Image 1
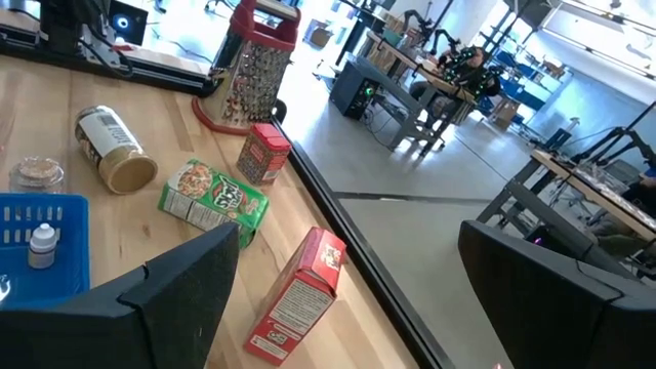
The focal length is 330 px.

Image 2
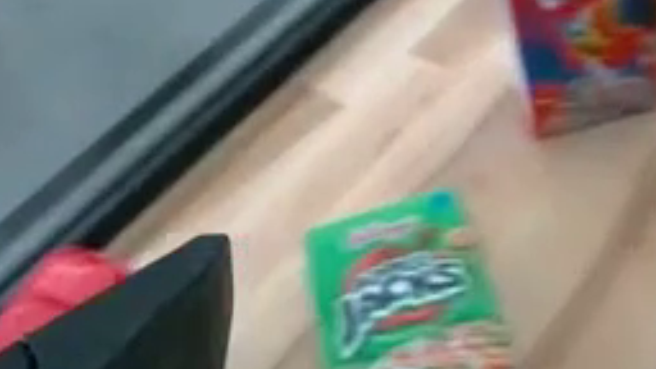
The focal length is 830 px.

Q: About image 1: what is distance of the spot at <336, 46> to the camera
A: 472.0 centimeters.
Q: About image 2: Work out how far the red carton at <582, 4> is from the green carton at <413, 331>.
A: 17.4 centimeters.
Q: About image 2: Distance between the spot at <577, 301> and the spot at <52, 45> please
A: 231.9 centimeters.
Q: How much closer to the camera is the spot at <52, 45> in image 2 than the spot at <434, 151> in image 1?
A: 156.9 centimeters.
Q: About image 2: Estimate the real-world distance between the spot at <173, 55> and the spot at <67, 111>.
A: 31.1 centimeters.
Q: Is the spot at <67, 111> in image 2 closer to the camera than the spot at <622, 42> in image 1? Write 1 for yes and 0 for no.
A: 1
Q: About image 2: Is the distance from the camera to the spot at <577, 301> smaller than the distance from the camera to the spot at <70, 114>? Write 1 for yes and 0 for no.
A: 1
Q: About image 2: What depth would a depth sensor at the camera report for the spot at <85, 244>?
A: 47.3 centimeters.
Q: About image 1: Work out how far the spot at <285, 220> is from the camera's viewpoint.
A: 52.1 centimeters.
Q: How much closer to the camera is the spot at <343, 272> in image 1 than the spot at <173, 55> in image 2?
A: 177.9 centimeters.
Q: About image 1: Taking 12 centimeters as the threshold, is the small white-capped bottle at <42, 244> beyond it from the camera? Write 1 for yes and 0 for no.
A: 1
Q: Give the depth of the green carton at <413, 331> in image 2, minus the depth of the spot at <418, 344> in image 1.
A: -8.6 centimeters.
